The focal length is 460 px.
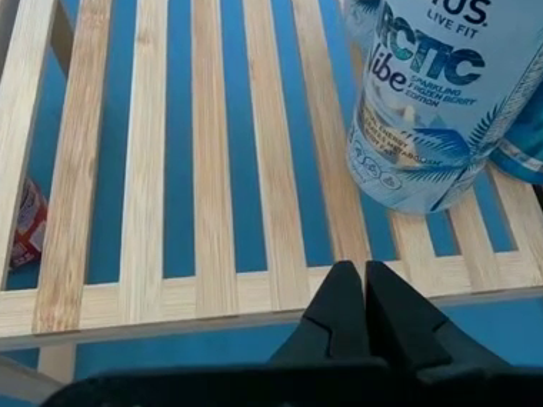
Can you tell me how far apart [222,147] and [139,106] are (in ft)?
0.14

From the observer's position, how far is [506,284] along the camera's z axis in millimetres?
179

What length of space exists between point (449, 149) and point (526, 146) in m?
0.06

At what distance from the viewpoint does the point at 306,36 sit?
0.24 m

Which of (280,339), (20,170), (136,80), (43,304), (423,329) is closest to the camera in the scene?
(423,329)

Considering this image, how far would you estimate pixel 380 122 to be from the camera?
158 mm

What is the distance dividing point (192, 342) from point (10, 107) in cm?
18.8

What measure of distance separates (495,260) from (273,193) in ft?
0.32

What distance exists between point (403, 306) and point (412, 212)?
115 mm

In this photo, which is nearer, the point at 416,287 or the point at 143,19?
the point at 416,287

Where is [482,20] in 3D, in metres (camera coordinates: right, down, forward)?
(0.052, -0.045, 0.108)

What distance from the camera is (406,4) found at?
121mm

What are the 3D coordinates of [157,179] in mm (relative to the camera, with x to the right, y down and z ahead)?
(-46, -10, 195)

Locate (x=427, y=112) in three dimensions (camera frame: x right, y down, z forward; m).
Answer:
(0.049, -0.029, 0.139)

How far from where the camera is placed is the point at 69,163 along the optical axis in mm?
196

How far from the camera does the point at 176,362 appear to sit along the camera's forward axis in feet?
1.04

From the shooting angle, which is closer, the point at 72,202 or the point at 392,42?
the point at 392,42

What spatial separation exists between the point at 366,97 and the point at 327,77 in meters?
0.07

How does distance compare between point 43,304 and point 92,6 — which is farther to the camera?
point 92,6

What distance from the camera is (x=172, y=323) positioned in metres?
0.17

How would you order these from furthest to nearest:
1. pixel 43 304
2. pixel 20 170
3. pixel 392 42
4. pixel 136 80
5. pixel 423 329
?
pixel 136 80 → pixel 20 170 → pixel 43 304 → pixel 392 42 → pixel 423 329

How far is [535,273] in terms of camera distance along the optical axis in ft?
0.60

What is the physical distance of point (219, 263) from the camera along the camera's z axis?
0.18 meters
